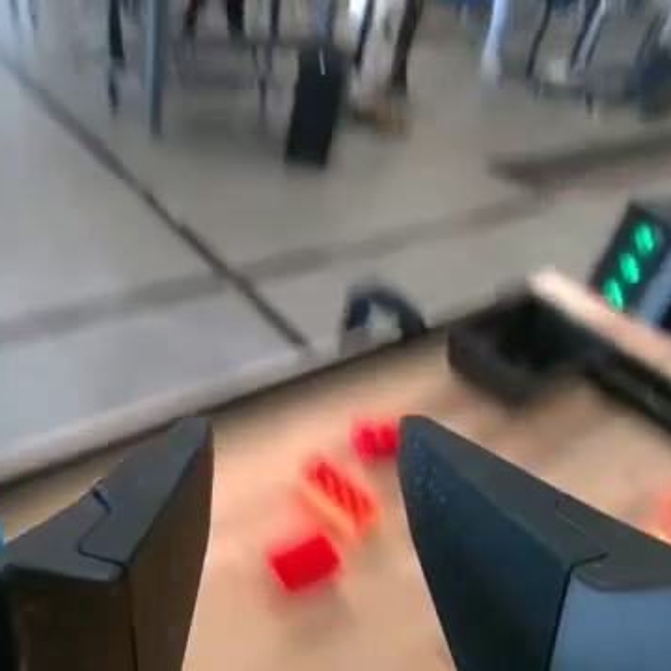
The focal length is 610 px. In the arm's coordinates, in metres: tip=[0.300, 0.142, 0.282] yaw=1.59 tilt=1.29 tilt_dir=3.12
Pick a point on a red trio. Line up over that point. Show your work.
Red trio: at (342, 492)
Spot straight below the gripper: below the image
Gap right in the image ≈ 0.090 m
Gap up in the image ≈ 0.226 m
Image right, in the arm's axes = (cos(yaw), sin(yaw)) = (cos(1.59), sin(1.59)) = (-0.019, 1.000)
Image up, in the arm's axes = (-sin(yaw), cos(yaw)) = (-1.000, -0.019)
Move = gap right × image right + gap up × image up = 0.090 × (-0.019, 1.000) + 0.226 × (-1.000, -0.019) = (-0.228, 0.086) m
Goal = tip + move = (0.300, 0.142) + (-0.228, 0.086) = (0.072, 0.228) m
Distance to move = √((-0.228)² + 0.086²) = 0.244 m
Lined up before the move (within 0.02 m)? 0.244 ≥ 0.02, so no
